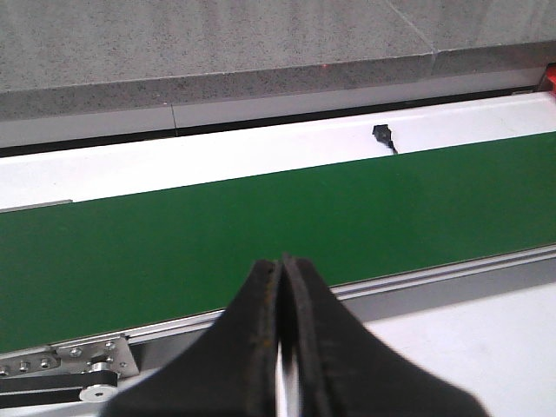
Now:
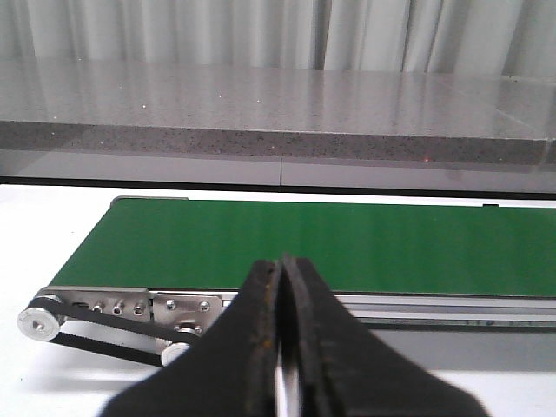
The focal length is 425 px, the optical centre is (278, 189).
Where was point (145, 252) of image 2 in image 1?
[37, 291]
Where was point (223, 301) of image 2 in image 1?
[129, 339]
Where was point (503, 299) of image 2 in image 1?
[375, 281]
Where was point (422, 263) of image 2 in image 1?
[309, 251]
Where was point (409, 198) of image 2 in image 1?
[307, 124]
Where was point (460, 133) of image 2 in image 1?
[351, 54]
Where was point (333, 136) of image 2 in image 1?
[221, 77]
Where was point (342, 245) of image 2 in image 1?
[237, 239]
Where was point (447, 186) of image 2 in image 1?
[343, 105]
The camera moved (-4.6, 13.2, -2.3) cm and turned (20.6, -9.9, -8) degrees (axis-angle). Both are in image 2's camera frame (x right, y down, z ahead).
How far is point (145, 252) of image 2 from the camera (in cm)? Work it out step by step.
Match in image 1: (37, 291)
Lens distortion: small
Corrected for the turn = (37, 291) rotated by (-20.6, 9.9, 8) degrees = (77, 423)
Disparity in y = 423 - 252 = 171 px
Pixels from centre = 423 - 189 = 234 px
Depth = (focal length × move down - pixels from centre × move ahead) / disparity = (425 × 13.2 - 234 × (-2.3)) / 171 = (5610 - (-538.2)) / 171 = 6148.2 / 171 = 36.0 cm
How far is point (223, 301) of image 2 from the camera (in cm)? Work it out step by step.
Match in image 1: (129, 339)
Lens distortion: small
Corrected for the turn = (129, 339) rotated by (-20.6, 9.9, 8) degrees = (152, 507)
Disparity in y = 507 - 301 = 206 px
Pixels from centre = 507 - 189 = 318 px
Depth = (focal length × move down - pixels from centre × move ahead) / disparity = (425 × 13.2 - 318 × (-2.3)) / 206 = (5610 - (-731.4)) / 206 = 6341.4 / 206 = 30.8 cm
